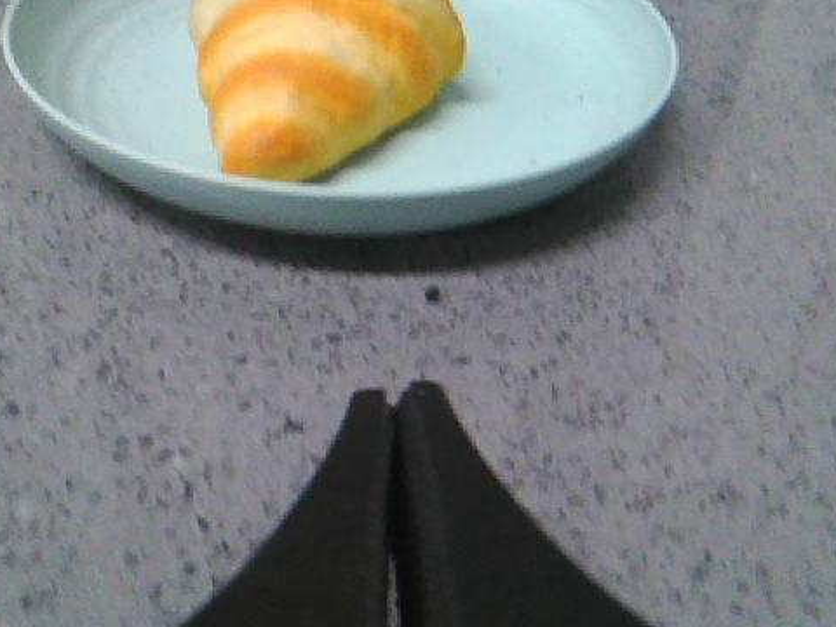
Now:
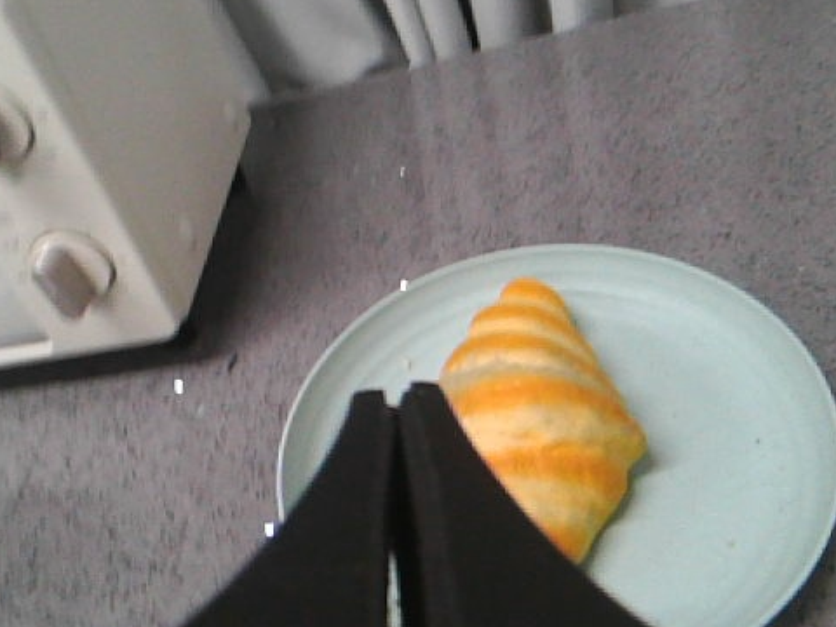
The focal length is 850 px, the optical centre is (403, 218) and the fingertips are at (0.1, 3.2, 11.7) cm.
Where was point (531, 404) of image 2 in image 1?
out of view
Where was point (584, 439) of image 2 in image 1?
[400, 3]
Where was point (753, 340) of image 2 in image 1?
[599, 17]
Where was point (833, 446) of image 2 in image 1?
[661, 85]
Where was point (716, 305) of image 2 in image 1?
out of view
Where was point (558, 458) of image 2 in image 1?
[366, 11]
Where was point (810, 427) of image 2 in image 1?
[641, 79]
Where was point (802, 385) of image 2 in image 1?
[642, 48]
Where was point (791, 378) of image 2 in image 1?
[632, 45]
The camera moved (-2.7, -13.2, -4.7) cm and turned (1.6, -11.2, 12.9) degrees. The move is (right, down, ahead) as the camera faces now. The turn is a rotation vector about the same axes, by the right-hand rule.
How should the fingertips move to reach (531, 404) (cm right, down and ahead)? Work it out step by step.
Match in image 1: out of view, so can't triangulate
Estimated depth: about 29.2 cm
Right of the camera = (x - centre x) * depth / focal length = (531 - 403) * 29.2 / 850 = 4.4 cm
Down from the camera = (y - centre y) * depth / focal length = (404 - 218) * 29.2 / 850 = 6.4 cm
From the fingertips = (right, down, depth) - fingertips = (4.4, 6.4, 29.2) - (0.1, 3.2, 11.7) = (4.3, 3.2, 17.5) cm
Would the fingertips close on that exact spot? no
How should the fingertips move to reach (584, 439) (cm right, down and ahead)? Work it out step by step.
Match in image 1: (400, 3)
Lens distortion: small
With the camera's turn undone = (400, 3) rotated by (-1.6, 11.2, -12.9) degrees = (520, 13)
Parallax in y = 13 - 439 = -426 px
Pixels from centre = 13 - 218 = -205 px
Depth = (focal length * move down - pixels from centre * move ahead) / parallax = (850 * (-13.2) - (-205) * (-4.7)) / (-426) = (-11220 - 963.5) / (-426) = -12183.5 / (-426) = 28.6 cm
Right of the camera = (x - centre x) * depth / focal length = (584 - 403) * 28.6 / 850 = 6.1 cm
Down from the camera = (y - centre y) * depth / focal length = (439 - 218) * 28.6 / 850 = 7.4 cm
From the fingertips = (right, down, depth) - fingertips = (6.1, 7.4, 28.6) - (0.1, 3.2, 11.7) = (6.0, 4.2, 16.9) cm
Would the fingertips close on that exact spot? no
